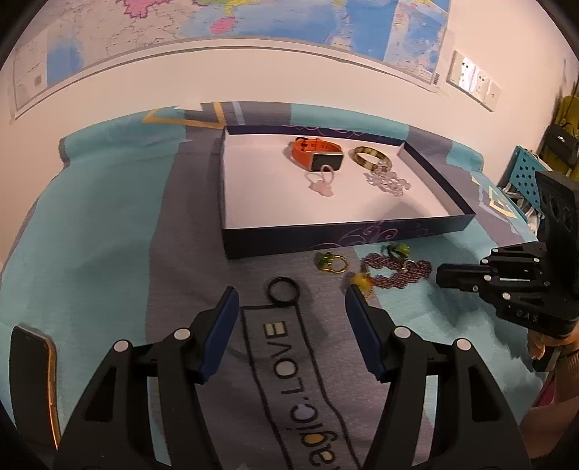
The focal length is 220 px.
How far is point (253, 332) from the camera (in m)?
0.128
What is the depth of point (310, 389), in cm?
10.7
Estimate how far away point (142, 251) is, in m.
0.149
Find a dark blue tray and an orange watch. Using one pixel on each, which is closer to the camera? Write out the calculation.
Dark blue tray: pixel (347, 237), depth ≈ 17.6 cm
Orange watch: pixel (317, 154), depth ≈ 23.8 cm
Depths: 17.6 < 23.8
Closer: dark blue tray
